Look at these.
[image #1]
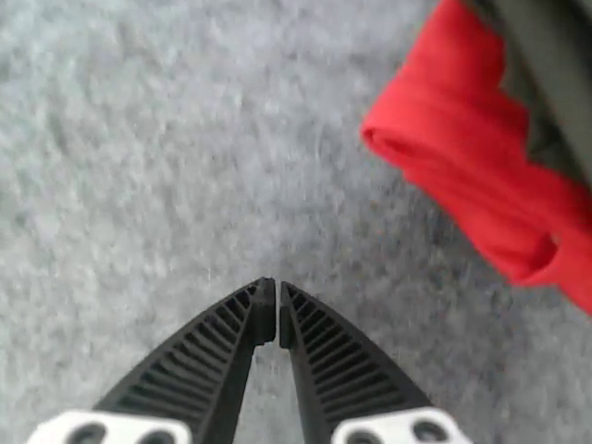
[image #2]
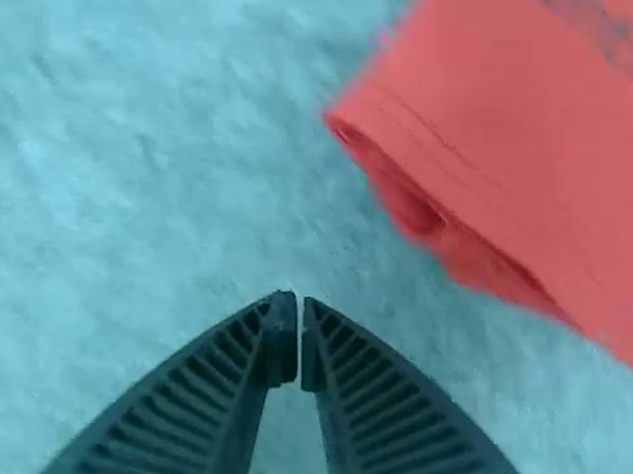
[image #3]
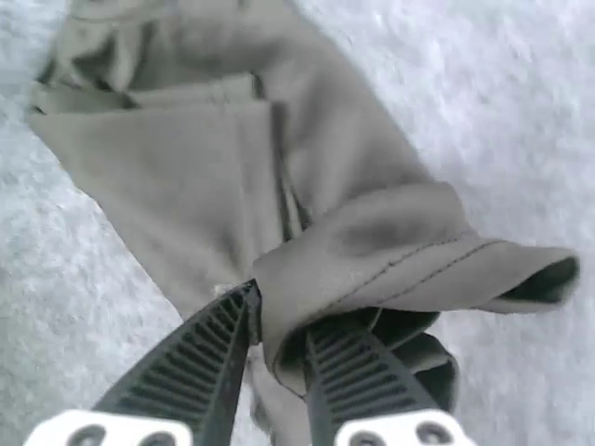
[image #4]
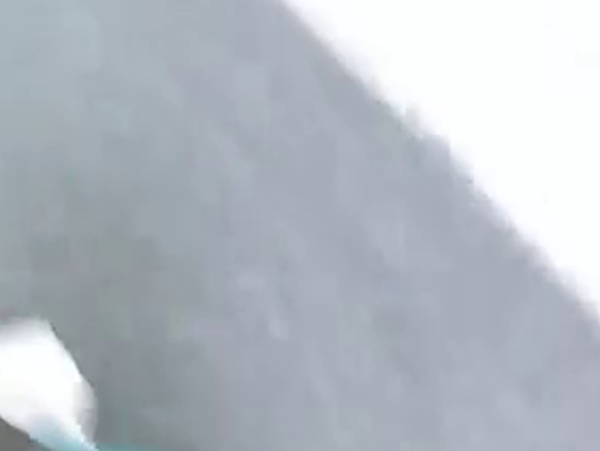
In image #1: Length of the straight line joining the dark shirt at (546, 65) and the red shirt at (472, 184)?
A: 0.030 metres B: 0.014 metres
A
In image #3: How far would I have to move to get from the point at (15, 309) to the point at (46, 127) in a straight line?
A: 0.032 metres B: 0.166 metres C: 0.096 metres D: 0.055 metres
C
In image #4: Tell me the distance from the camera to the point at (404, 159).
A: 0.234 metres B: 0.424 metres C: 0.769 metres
B
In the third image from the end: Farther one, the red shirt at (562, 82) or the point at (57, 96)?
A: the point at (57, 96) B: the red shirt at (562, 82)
A
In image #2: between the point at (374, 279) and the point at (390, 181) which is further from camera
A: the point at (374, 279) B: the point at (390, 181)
A
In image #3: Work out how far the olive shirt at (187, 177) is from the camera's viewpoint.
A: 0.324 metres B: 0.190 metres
B
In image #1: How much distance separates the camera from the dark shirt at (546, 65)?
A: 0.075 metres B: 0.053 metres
A
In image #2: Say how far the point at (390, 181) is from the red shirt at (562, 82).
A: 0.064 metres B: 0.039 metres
A
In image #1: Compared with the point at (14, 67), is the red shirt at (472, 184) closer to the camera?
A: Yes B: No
A
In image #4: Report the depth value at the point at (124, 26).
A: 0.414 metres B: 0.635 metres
A
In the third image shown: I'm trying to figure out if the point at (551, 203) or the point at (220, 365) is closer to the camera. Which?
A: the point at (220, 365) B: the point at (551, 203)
A
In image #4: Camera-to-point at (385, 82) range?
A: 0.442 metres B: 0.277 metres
A
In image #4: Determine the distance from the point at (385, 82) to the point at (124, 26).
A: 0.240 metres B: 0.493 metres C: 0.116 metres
C
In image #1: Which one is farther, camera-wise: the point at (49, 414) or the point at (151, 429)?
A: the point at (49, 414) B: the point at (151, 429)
A
